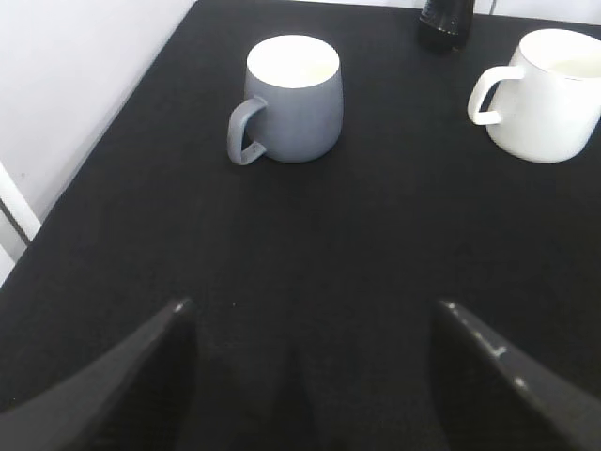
Input: what in-plane offset gets the end effector aligned with the white cup at (549, 93) in the wrist cam view
A. 20cm to the left and 3cm up B. 20cm to the left and 3cm down C. 20cm to the right and 3cm down D. 20cm to the right and 3cm up
Output: D
Input: How much farther forward along the gripper's axis is the white cup at (549, 93) than the fingertips?
A. 18cm B. 74cm C. 46cm D. 28cm
Output: D
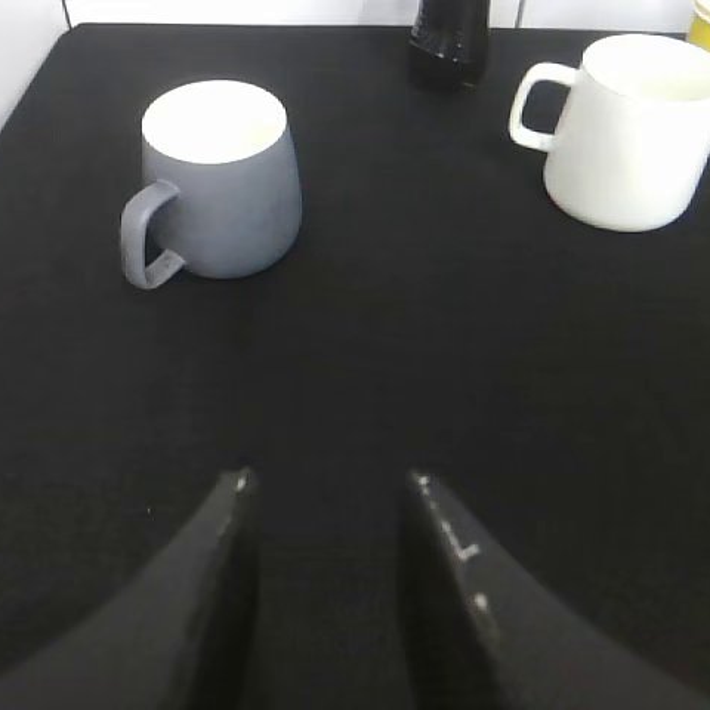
Input: what in-plane offset gets the end effector aligned with the grey mug at (218, 181) in the wrist cam view
A. 5cm to the right and 2cm up B. 5cm to the left and 2cm up
Output: B
Input: How much farther forward along the gripper's axis is the grey mug at (218, 181) than the fingertips?
A. 8cm B. 14cm C. 26cm D. 5cm
Output: C
